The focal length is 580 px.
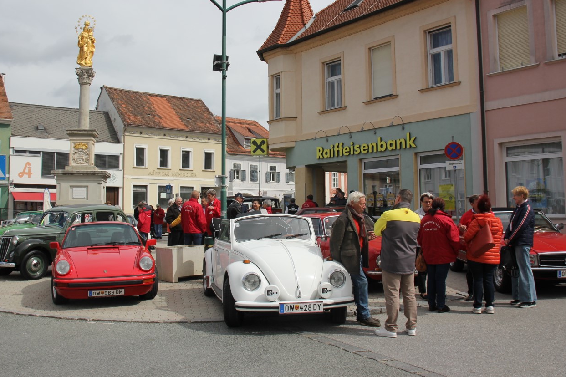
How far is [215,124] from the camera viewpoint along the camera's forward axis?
57671 millimetres

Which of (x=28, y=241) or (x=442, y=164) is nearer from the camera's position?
(x=28, y=241)

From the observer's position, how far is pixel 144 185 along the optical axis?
51387 mm

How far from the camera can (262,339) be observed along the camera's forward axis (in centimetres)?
695

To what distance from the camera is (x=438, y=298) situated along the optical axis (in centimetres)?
859

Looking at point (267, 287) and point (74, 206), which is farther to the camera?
point (74, 206)

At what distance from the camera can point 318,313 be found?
8.51 m

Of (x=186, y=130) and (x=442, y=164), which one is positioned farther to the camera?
(x=186, y=130)

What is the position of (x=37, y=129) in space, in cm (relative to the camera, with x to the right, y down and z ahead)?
(-2089, -502, 4902)

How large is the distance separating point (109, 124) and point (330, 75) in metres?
35.6

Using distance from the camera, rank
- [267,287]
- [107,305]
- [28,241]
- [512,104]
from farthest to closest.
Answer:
[512,104], [28,241], [107,305], [267,287]

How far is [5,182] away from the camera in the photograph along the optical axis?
45792 millimetres

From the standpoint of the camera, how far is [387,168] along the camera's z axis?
19.0m

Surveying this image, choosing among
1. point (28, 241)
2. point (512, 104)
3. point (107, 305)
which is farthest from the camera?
point (512, 104)

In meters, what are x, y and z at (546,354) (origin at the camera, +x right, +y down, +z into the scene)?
(2.70, 1.69, 6.10)

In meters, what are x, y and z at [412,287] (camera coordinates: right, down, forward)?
(1.56, 1.19, 7.11)

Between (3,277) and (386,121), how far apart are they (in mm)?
11929

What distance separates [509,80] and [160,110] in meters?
43.2

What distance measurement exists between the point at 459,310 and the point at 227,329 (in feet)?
11.6

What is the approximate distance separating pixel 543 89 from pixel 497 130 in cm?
157

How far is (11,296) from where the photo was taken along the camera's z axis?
34.0ft

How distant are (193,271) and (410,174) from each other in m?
8.56

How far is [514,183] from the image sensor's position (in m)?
15.7
